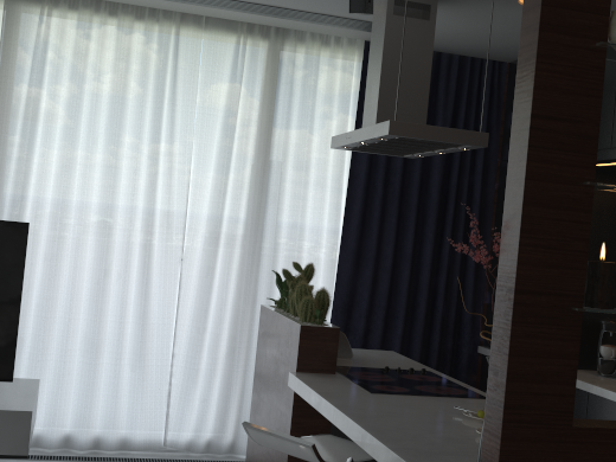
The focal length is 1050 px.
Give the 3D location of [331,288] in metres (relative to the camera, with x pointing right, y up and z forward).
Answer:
(0.14, -0.35, 6.34)

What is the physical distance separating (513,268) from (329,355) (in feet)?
7.52

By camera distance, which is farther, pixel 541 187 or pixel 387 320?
pixel 387 320

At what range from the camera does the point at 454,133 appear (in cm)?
437

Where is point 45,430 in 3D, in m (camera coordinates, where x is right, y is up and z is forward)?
(-1.46, -1.12, 6.06)

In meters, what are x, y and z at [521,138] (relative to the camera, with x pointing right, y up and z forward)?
(0.49, 0.22, 2.38)

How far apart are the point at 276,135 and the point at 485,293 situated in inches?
64.4

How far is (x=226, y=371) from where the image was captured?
247 inches

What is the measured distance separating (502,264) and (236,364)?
13.0ft

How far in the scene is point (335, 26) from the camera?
5.96 m

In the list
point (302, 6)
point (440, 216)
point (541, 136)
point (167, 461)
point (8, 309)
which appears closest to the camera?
point (541, 136)

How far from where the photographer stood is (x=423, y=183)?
6.49 meters

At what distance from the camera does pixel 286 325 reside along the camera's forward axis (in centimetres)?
485

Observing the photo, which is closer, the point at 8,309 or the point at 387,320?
the point at 8,309

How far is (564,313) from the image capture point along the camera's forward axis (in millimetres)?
2371

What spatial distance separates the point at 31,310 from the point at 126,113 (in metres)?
1.24

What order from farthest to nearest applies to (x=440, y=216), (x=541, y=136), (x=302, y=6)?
(x=440, y=216)
(x=302, y=6)
(x=541, y=136)

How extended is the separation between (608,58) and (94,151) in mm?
4071

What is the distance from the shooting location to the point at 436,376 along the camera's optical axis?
15.7 ft

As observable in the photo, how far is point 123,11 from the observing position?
607cm

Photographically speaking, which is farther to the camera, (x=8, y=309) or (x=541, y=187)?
(x=8, y=309)

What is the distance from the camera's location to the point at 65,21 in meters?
6.05

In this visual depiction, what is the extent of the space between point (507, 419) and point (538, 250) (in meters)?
0.39
